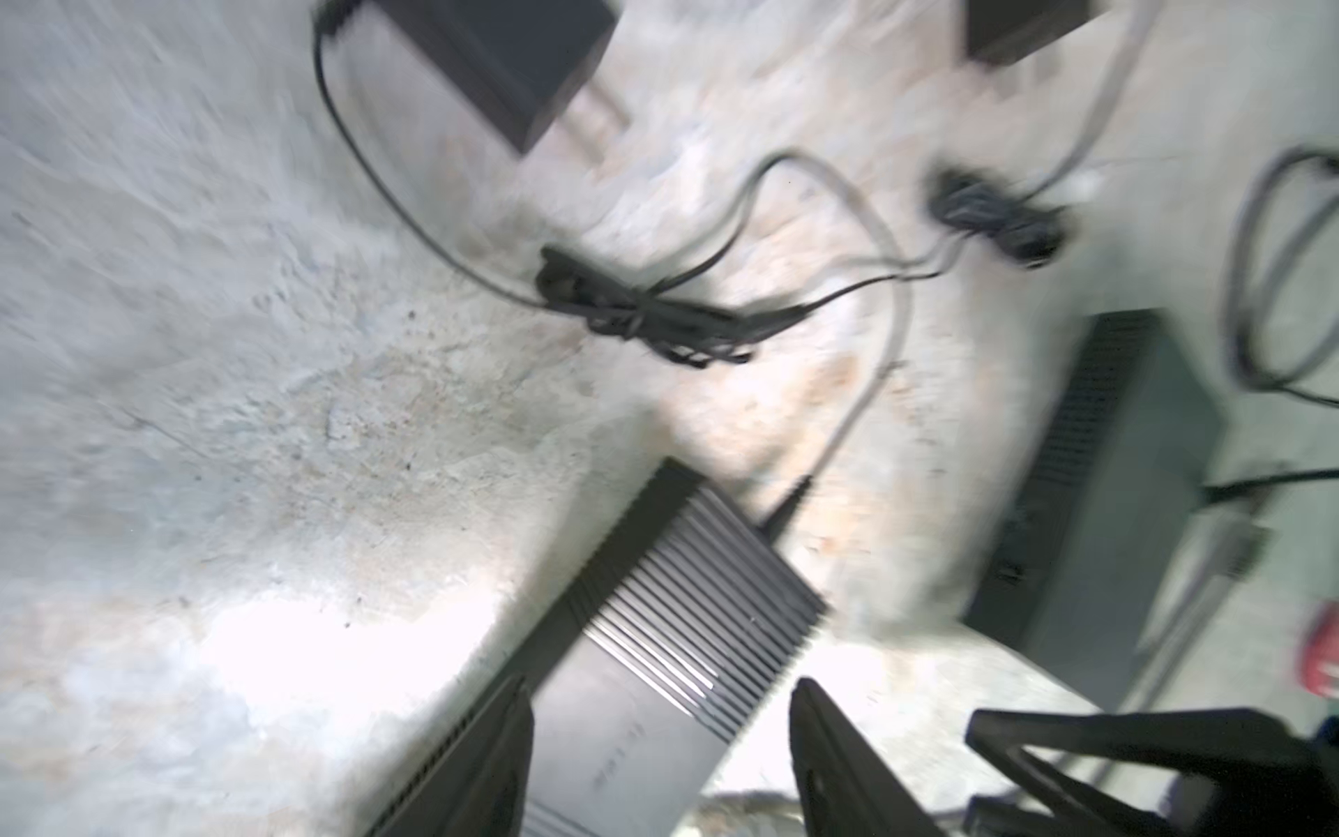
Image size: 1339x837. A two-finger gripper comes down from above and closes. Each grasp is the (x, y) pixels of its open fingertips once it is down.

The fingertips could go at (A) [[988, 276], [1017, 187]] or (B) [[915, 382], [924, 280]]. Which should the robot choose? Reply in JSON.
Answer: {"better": "A", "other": "misses"}

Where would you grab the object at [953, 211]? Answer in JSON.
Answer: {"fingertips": [[974, 273], [993, 176]]}

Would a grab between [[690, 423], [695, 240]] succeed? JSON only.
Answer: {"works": true}

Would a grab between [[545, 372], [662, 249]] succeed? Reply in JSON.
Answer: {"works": true}

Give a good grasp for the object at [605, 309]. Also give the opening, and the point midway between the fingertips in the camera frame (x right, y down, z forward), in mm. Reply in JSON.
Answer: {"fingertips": [[648, 425], [669, 226]], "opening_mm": 56, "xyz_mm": [0, -29, 143]}

